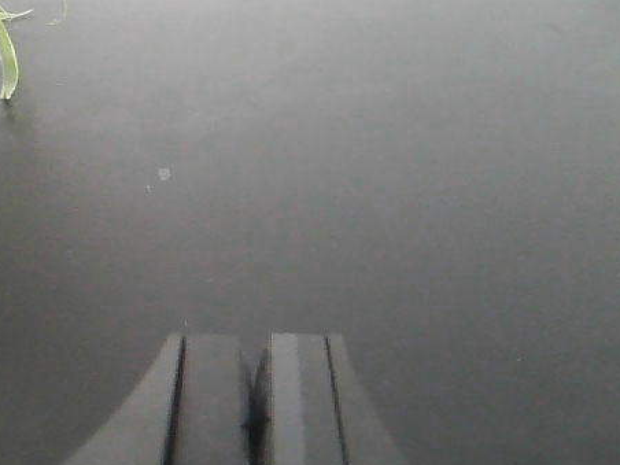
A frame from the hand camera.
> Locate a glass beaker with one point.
I can't see the glass beaker here.
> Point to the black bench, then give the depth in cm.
(412, 158), 42.8 centimetres
